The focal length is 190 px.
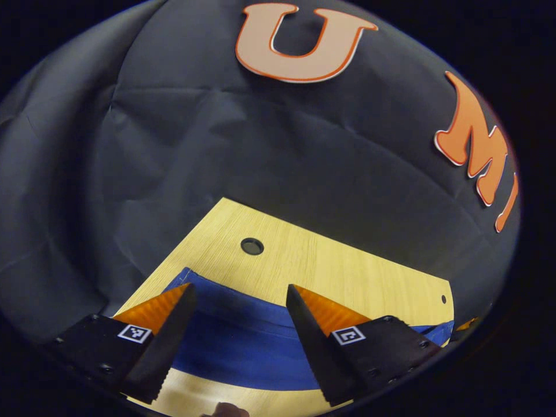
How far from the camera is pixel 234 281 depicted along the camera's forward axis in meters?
0.333

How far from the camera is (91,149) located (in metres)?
0.288

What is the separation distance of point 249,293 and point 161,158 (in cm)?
46.4

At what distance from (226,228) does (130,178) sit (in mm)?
353

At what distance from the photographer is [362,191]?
0.400 metres

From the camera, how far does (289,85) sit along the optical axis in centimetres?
28.6

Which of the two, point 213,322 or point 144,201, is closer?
point 213,322

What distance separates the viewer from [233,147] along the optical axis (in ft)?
1.379

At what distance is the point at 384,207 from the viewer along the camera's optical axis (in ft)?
1.339

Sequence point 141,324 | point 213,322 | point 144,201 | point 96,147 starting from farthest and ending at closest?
1. point 144,201
2. point 96,147
3. point 213,322
4. point 141,324

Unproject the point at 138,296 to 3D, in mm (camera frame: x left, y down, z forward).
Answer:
(233, 177, 220)

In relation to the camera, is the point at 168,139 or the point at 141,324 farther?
the point at 168,139

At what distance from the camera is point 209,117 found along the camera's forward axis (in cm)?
37.0

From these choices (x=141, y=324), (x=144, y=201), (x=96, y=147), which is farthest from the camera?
(x=144, y=201)

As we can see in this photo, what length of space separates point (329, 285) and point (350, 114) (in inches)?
16.61

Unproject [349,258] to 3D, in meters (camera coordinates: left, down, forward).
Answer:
(-0.220, 0.164, 0.512)

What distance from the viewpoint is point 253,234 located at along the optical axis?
47.1cm

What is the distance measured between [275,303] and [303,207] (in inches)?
10.99

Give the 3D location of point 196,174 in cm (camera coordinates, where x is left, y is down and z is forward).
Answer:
(22.9, -11.3, 48.4)

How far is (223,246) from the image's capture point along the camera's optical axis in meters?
0.401

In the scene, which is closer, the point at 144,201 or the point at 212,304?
the point at 212,304

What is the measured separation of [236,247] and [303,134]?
320 millimetres

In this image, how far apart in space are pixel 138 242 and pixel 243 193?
0.459 m
